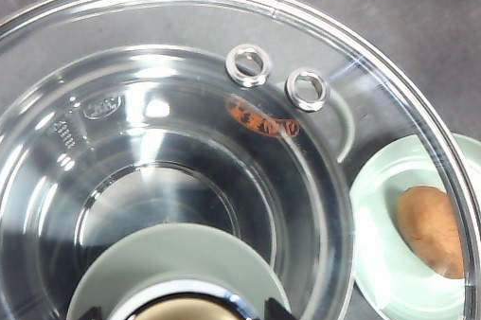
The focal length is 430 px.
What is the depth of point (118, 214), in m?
0.367
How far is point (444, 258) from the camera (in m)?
0.391
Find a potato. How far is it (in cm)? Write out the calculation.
Pixel: (427, 225)
Edge pixels: (419, 186), (436, 272)
Size in the image = sqrt((436 - 419)**2 + (272 - 186)**2) = 88 px
Actual size ~ 8.5 cm
Depth = focal length * actual size / size in the image = 430 * 8.5 / 88 = 41.5 cm
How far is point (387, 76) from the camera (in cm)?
15.9
